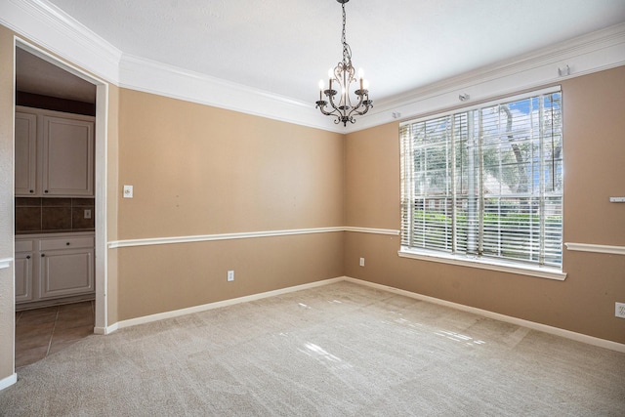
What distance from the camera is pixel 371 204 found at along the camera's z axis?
4812 millimetres

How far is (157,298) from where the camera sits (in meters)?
3.41

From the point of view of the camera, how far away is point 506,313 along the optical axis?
11.1 ft

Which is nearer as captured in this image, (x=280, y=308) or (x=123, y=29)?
(x=123, y=29)

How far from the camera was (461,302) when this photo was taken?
3.74m

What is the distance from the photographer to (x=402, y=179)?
4367mm

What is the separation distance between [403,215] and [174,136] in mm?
3076

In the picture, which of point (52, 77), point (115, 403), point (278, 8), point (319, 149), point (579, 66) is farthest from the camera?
point (319, 149)

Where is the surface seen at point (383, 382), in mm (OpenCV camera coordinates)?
(506, 1243, 2250)

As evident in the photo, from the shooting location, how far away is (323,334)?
3078 millimetres

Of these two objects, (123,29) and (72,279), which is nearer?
(123,29)

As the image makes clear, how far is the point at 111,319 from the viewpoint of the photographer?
310 centimetres

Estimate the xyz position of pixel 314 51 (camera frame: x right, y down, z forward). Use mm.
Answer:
(24, -1521, 3045)

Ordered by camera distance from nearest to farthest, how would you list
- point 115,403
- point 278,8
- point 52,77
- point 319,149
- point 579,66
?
point 115,403
point 278,8
point 579,66
point 52,77
point 319,149

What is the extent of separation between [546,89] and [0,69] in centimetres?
449

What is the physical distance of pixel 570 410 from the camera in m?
1.93

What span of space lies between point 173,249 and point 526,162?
388cm

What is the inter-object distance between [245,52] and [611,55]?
129 inches

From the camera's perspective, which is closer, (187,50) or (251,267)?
(187,50)

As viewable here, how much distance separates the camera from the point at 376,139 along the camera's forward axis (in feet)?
15.5

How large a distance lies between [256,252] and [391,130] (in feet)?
8.37

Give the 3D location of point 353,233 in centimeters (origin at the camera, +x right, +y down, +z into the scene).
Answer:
(66, 41, 512)

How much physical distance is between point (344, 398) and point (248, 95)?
3521mm
